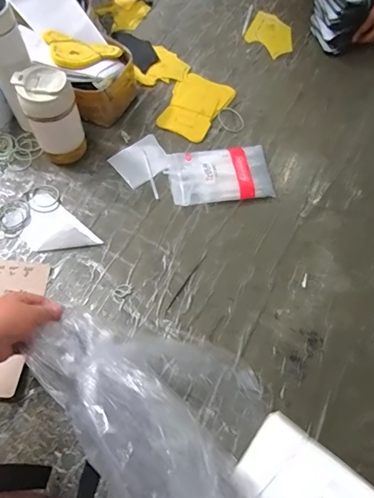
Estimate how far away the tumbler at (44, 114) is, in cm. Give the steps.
Opposite edges: (32, 65), (75, 161)
Physical size ≈ 17.9 cm
Size in pixels = √((75 - 32)² + (161 - 65)²) = 105 px
Focal length ≈ 390 px
Distance = focal length · physical size / size in pixels = 390 · 17.9 / 105 = 66.5 cm
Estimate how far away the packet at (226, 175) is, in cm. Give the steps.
Opposite edges: (168, 180), (267, 169)
Physical size ≈ 17.8 cm
Size in pixels = √((267 - 168)² + (180 - 169)²) = 100 px
Distance = focal length · physical size / size in pixels = 390 · 17.8 / 100 = 69.4 cm
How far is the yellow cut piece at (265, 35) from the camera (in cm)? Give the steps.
Opposite edges: (250, 24), (292, 51)
Physical size ≈ 11.2 cm
Size in pixels = √((292 - 250)² + (51 - 24)²) = 50 px
Distance = focal length · physical size / size in pixels = 390 · 11.2 / 50 = 87.4 cm
